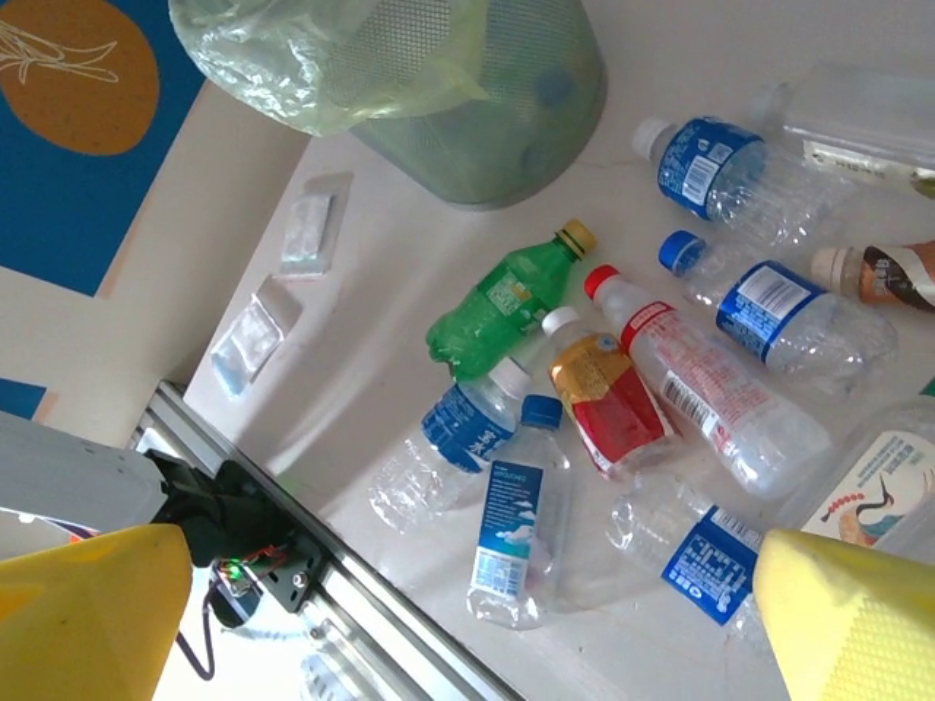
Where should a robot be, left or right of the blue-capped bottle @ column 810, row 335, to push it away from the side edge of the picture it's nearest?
right
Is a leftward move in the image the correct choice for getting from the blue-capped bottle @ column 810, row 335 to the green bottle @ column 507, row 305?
yes
